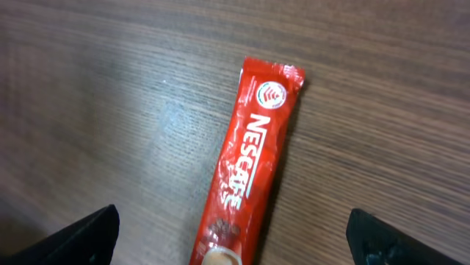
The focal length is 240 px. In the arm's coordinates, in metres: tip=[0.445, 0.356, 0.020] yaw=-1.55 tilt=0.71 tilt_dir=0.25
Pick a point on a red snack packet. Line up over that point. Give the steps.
Red snack packet: at (272, 81)
Going straight down, the gripper lands at: (241, 214)
Gap right in the image ~ 0.016 m
Gap up in the image ~ 0.069 m
Image right, in the arm's axes = (cos(yaw), sin(yaw)) = (cos(-1.55), sin(-1.55)) = (0.021, -1.000)
Image up, in the arm's axes = (-sin(yaw), cos(yaw)) = (1.000, 0.021)
Move = gap right * image right + gap up * image up = 0.016 * (0.021, -1.000) + 0.069 * (1.000, 0.021) = (0.069, -0.015) m
Target = tip + move = (0.445, 0.356) + (0.069, -0.015) = (0.514, 0.341) m
Distance to move = sqrt(0.069**2 + (-0.015)**2) = 0.071 m
Already lined up (within 0.02 m)? 0.071 >= 0.02, so no
